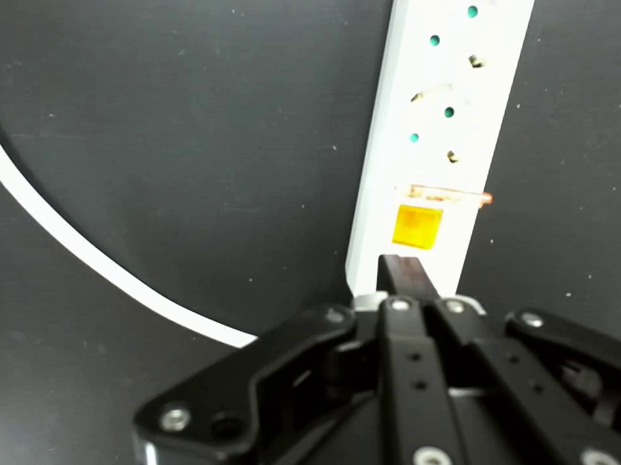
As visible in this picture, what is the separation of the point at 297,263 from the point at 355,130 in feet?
0.256

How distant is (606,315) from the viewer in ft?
0.919

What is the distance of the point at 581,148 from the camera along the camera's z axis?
246 mm

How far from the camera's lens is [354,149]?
9.50 inches

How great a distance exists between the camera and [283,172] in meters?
0.244

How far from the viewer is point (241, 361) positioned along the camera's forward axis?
0.102 meters

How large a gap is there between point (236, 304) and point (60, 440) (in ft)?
0.473

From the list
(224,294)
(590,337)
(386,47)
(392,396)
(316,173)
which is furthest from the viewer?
(224,294)

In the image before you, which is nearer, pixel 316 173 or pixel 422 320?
pixel 422 320

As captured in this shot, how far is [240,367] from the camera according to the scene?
100 mm

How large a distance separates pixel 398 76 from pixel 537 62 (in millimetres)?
78

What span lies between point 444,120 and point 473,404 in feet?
0.493

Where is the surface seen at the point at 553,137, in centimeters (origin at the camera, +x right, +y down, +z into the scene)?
(12.5, -4.9, 24.4)

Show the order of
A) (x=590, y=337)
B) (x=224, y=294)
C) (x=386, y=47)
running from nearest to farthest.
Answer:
(x=590, y=337)
(x=386, y=47)
(x=224, y=294)

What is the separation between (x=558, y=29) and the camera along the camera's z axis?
227 millimetres

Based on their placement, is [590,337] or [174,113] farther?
[174,113]

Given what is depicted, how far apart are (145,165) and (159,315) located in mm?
85

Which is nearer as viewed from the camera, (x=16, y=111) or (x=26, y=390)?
(x=16, y=111)

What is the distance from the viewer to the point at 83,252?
9.72 inches

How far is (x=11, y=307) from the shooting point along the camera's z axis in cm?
26.3

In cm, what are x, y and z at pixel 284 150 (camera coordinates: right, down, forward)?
(-1.3, -4.1, 24.0)

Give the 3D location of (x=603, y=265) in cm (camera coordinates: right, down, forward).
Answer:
(16.7, 1.9, 26.9)

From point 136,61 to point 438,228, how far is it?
0.161m
